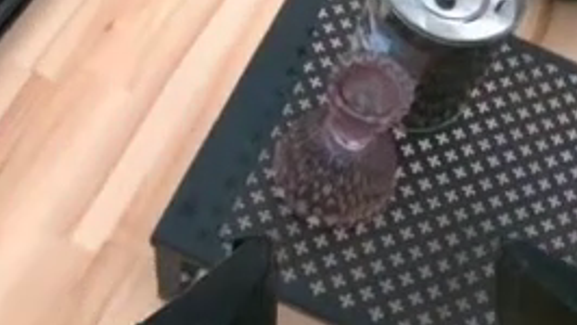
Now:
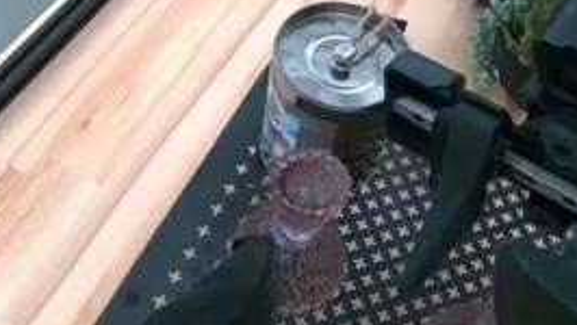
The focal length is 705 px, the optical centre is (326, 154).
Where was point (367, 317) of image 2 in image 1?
[426, 222]
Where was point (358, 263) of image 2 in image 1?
[415, 167]
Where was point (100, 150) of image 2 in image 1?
[127, 54]
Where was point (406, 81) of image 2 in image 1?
moved
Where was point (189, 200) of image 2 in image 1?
[239, 104]
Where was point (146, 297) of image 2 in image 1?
[202, 209]
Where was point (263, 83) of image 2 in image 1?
out of view
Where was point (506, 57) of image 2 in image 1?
out of view
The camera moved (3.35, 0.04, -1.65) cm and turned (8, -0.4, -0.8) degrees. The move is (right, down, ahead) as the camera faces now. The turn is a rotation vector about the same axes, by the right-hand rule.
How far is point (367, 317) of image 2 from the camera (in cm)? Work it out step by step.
Same point in image 1: (426, 222)
Lens distortion: small
Corrected for the turn = (426, 222) rotated by (-8, 0.4, 0.8) degrees = (432, 325)
Disparity in x = 432 - 367 = 65 px
Pixels from centre = 432 - 326 = 106 px
Depth = (focal length × move right - pixels from centre × move ahead) / disparity = (705 × 3.35 - 106 × (-1.65)) / 65 = (2361.75 - (-174.9)) / 65 = 2536.65 / 65 = 39.0 cm
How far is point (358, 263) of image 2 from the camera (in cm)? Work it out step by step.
Same point in image 1: (415, 167)
Lens distortion: small
Corrected for the turn = (415, 167) rotated by (-8, 0.4, 0.8) degrees = (420, 268)
Disparity in x = 420 - 358 = 62 px
Pixels from centre = 420 - 326 = 94 px
Depth = (focal length × move right - pixels from centre × move ahead) / disparity = (705 × 3.35 - 94 × (-1.65)) / 62 = (2361.75 - (-155.1)) / 62 = 2516.85 / 62 = 40.6 cm
